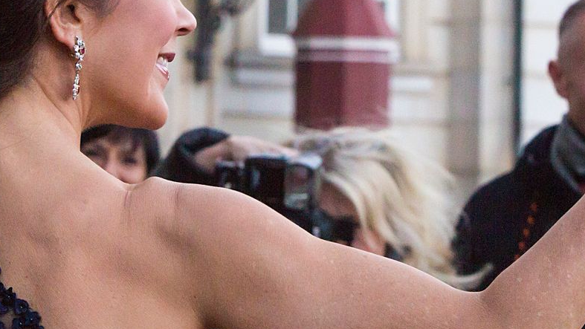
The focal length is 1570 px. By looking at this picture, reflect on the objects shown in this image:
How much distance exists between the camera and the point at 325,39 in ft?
32.3

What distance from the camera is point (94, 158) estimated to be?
14.4 feet

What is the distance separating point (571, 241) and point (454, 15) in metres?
9.76

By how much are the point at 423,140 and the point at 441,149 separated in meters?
0.18

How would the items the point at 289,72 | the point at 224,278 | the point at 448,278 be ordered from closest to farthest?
the point at 224,278 → the point at 448,278 → the point at 289,72

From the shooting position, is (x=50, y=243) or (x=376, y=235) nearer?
(x=50, y=243)

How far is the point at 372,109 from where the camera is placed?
9843 millimetres

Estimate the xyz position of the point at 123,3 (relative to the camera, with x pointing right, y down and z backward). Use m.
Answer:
(-0.21, -0.20, -1.90)

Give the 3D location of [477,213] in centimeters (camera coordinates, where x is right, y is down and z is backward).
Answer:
(45, 12, -384)

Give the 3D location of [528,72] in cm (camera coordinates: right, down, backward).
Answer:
(167, -66, -1124)

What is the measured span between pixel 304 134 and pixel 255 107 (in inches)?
256

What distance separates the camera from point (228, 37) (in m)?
10.6

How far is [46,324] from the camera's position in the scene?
5.89 feet

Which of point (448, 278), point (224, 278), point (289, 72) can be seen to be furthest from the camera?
point (289, 72)

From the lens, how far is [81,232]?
1.79m

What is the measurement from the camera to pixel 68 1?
1.88 meters

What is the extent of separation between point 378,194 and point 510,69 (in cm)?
764

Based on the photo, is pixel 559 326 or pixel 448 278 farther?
pixel 448 278

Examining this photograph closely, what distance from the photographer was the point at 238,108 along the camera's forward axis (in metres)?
10.6

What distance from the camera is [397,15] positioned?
1138 cm

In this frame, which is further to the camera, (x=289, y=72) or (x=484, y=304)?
(x=289, y=72)

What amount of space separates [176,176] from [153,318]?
2.27 meters

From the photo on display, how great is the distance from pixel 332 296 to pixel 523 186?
2026mm
